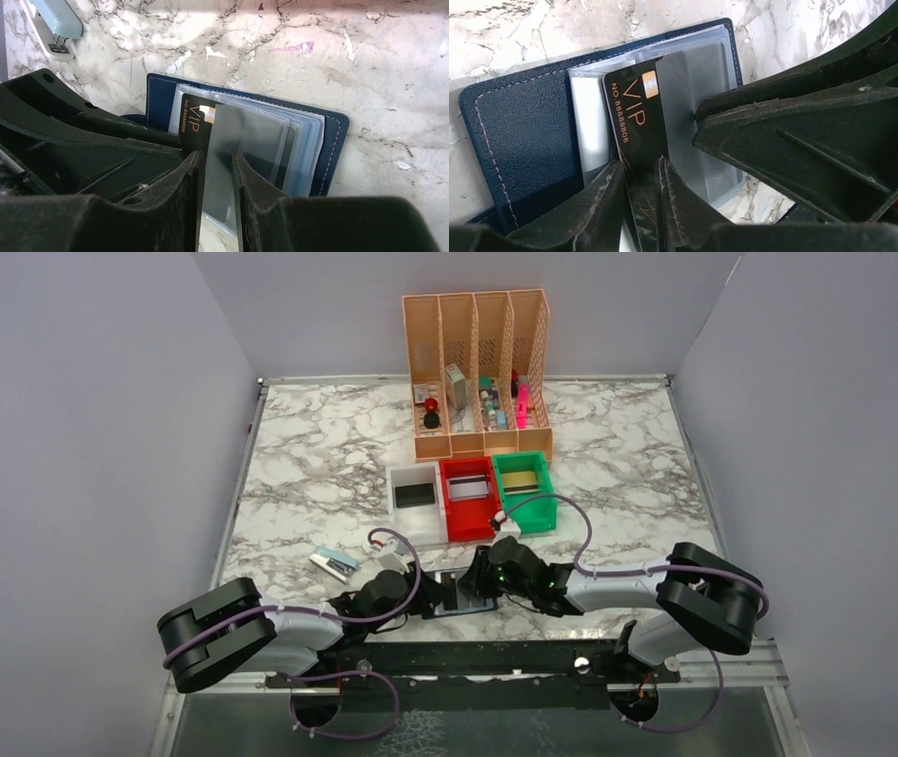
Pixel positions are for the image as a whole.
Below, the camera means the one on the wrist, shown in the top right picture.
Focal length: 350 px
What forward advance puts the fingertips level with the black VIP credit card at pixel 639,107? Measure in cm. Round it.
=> ~2 cm.
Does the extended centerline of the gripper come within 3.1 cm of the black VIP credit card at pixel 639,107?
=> Yes.
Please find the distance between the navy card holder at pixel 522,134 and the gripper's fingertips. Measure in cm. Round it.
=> ~5 cm.
